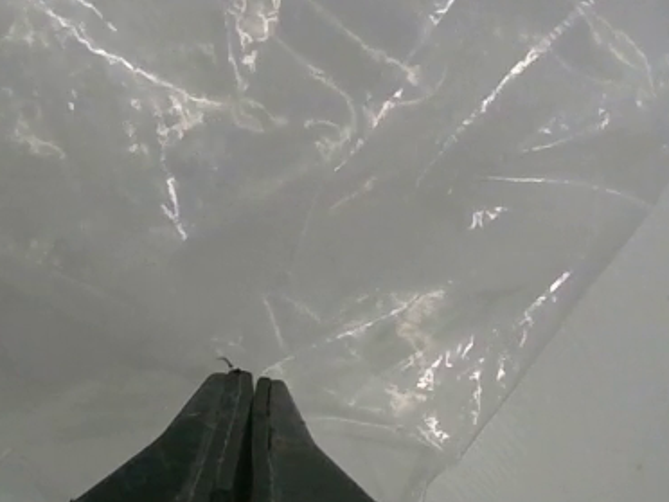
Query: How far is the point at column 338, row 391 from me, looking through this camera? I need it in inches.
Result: 9.6 inches or so.
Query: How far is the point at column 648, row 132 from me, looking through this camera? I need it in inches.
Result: 10.5 inches or so.
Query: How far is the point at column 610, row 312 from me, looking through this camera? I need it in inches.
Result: 11.1 inches or so.
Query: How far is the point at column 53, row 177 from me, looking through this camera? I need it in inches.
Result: 7.6 inches or so.
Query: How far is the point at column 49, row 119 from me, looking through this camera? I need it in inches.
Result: 7.4 inches or so.
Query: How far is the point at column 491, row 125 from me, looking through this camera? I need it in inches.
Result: 9.5 inches or so.
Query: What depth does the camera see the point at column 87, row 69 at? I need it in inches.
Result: Looks like 7.5 inches.
